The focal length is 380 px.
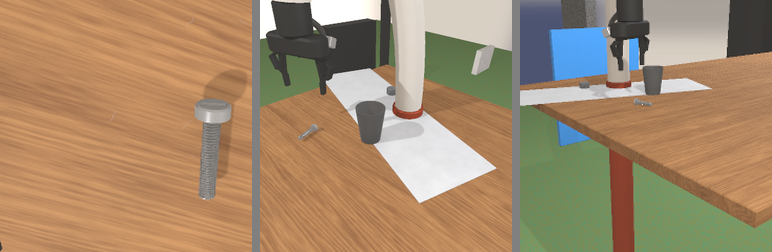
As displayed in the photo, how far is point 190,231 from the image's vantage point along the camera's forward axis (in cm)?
23.6

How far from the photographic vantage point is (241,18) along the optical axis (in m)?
0.179

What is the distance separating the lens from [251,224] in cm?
22.6

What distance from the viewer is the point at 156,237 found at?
24.3 cm

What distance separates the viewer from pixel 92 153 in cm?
22.6
